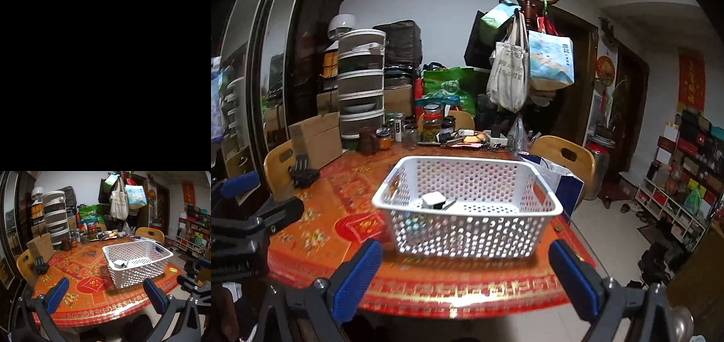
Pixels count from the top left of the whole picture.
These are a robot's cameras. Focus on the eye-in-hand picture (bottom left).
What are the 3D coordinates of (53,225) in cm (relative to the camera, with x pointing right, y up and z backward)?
(-51.8, 29.8, -71.2)

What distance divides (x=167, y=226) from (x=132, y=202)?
8.675ft

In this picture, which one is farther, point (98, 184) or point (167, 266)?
point (98, 184)

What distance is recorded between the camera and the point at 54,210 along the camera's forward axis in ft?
2.17

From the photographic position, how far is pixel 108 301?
0.32 metres

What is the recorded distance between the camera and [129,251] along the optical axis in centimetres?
51.4

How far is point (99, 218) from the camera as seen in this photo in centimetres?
134.2

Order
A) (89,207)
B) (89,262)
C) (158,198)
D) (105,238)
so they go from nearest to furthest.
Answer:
(89,262), (105,238), (89,207), (158,198)

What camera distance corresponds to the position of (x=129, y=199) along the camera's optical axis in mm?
927

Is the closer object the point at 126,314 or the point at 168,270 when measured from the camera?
the point at 126,314

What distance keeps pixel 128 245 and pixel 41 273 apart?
61.5 cm

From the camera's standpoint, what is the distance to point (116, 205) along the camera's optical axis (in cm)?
100.6

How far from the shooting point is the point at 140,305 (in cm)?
28.1

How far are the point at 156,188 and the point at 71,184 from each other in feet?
8.36

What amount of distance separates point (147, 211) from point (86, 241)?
207.7 centimetres

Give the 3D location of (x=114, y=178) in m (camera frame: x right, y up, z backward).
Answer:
(0.124, 1.121, -0.869)

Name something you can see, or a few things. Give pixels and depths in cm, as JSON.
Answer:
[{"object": "worktop", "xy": [80, 268], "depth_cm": 53.9}]

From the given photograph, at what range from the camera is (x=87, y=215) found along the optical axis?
4.240ft
